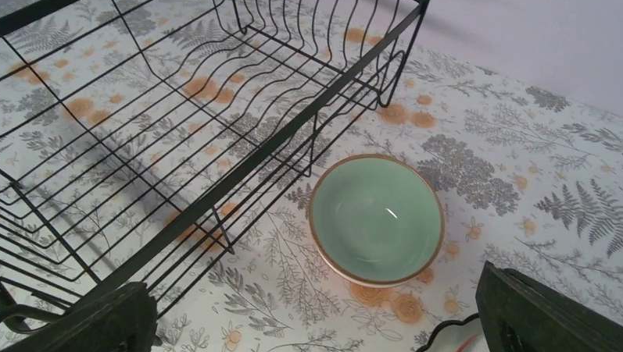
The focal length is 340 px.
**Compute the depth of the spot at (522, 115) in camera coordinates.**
45.9 centimetres

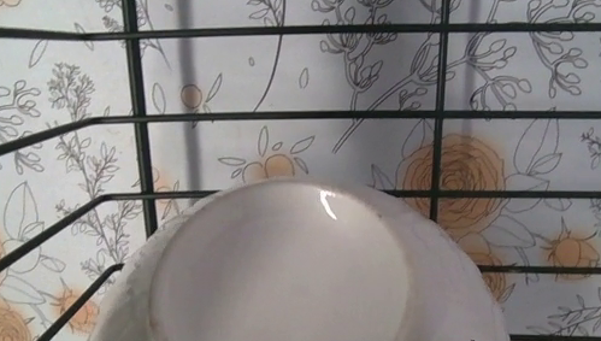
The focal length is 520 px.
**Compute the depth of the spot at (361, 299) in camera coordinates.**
10.0 centimetres

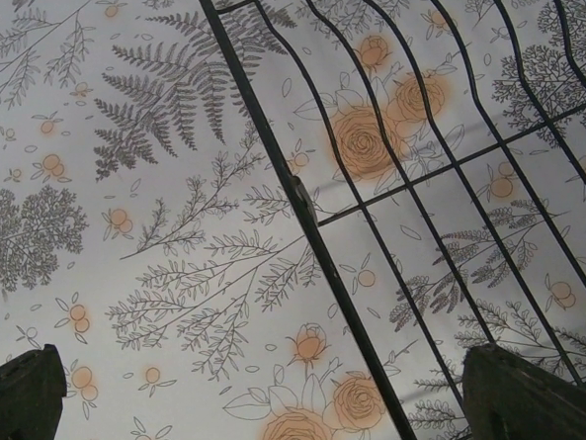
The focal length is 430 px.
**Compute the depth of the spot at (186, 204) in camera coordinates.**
24.9 centimetres

